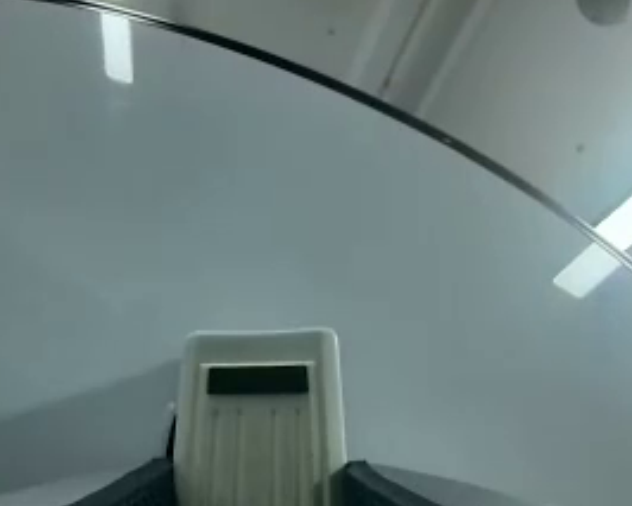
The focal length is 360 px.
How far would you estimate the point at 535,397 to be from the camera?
0.18 metres

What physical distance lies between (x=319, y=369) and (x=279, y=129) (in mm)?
198

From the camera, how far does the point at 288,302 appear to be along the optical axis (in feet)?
0.54

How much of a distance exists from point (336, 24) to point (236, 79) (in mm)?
1862

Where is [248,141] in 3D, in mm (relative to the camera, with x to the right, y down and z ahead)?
(-44, -75, 233)

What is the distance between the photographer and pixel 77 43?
0.27 meters

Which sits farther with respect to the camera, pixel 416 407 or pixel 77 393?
pixel 416 407

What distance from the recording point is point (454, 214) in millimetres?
251

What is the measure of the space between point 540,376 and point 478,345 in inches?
1.84

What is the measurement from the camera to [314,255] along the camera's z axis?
0.620 ft

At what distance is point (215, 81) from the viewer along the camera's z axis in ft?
0.90

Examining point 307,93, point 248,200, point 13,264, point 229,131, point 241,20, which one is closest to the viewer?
point 13,264

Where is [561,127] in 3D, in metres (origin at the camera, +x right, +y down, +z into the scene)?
(1.438, -0.742, 1.876)

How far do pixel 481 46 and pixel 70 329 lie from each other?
2.13 meters

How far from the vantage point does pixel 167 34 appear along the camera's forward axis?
1.022ft

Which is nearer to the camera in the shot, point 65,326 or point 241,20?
point 65,326

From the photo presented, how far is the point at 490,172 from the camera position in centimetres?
31.1
